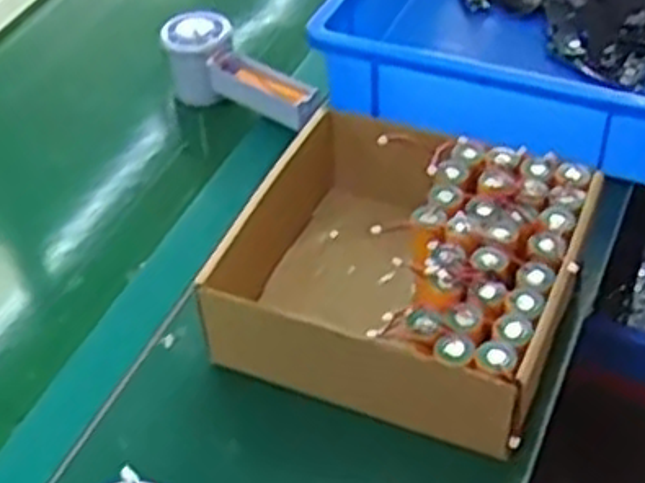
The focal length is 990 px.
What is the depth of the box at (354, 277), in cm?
60.3
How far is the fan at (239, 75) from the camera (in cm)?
79.7
